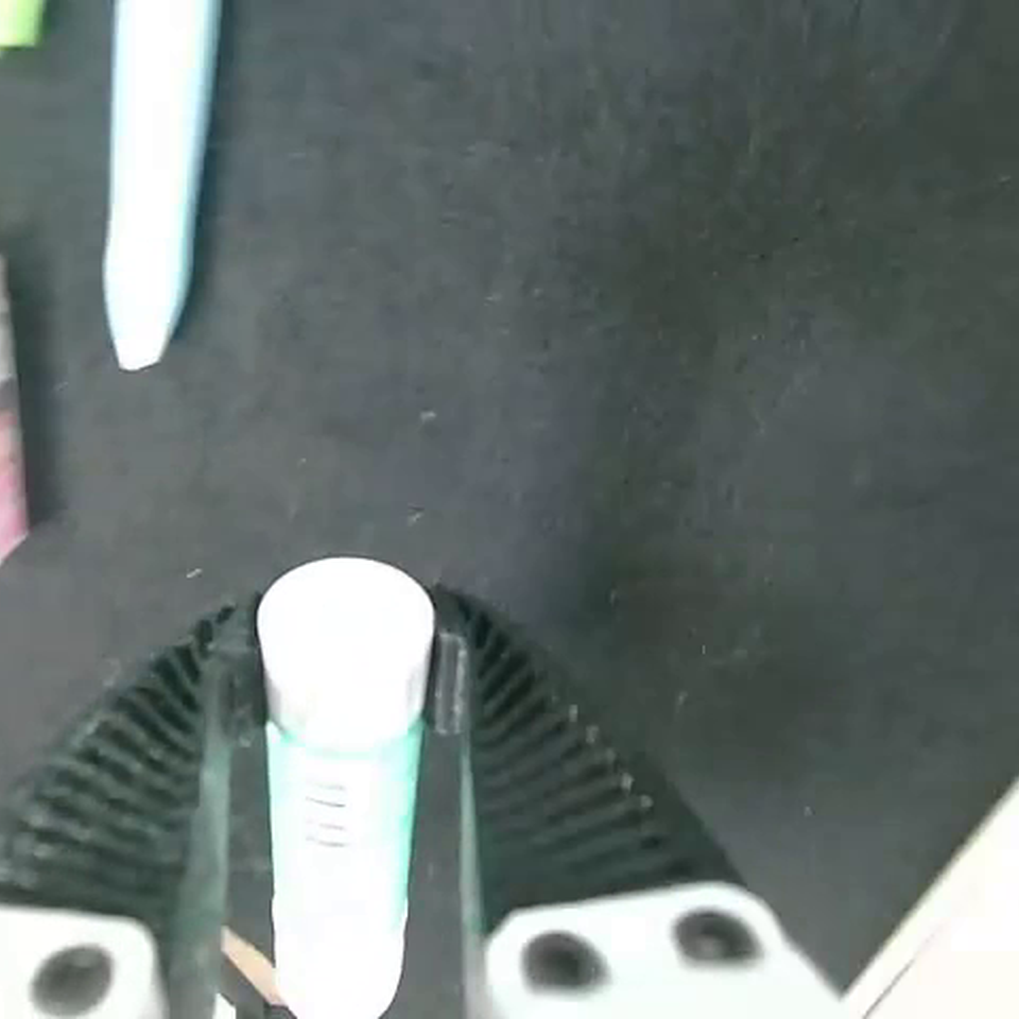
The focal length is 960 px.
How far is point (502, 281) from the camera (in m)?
0.17
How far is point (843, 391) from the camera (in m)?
0.17
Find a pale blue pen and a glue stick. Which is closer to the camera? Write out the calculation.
Pale blue pen: pixel (164, 37), depth ~ 14.1 cm
Glue stick: pixel (344, 625), depth ~ 12.0 cm
Compare the depths: 12.0 < 14.1
Closer: glue stick
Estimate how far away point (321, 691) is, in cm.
11.5
